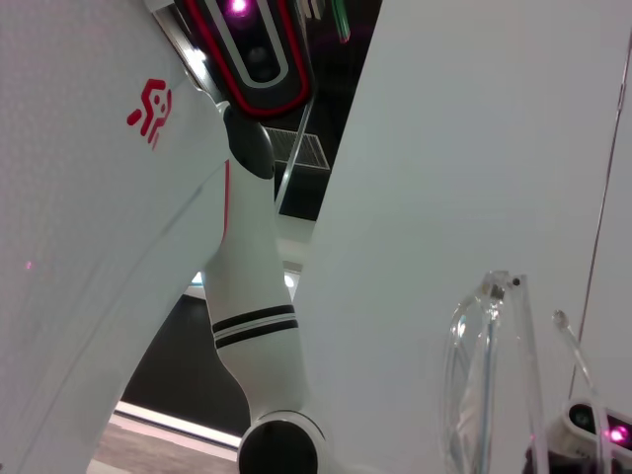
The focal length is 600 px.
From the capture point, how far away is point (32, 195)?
215 mm

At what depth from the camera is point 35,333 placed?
0.239 metres

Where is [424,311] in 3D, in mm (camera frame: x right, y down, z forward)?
(136, 97, 798)

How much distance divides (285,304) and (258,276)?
37 mm

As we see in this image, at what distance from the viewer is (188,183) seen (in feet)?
1.102

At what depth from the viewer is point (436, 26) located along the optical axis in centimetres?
92.6

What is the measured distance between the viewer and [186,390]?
15.319 feet

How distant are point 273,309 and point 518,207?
0.466 metres

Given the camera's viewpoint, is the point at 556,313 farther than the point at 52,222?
Yes

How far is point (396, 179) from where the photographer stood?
86.5cm

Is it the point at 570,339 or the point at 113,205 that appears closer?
the point at 113,205

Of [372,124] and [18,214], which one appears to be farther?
[372,124]

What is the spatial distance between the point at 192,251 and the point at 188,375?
14.949 feet

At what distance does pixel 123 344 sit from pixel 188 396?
4.583 meters

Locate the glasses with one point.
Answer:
(488,385)

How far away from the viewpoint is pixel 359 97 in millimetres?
921

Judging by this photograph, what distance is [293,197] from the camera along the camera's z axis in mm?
3849

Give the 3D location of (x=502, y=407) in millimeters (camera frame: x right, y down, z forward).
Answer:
(221, 207, 742)
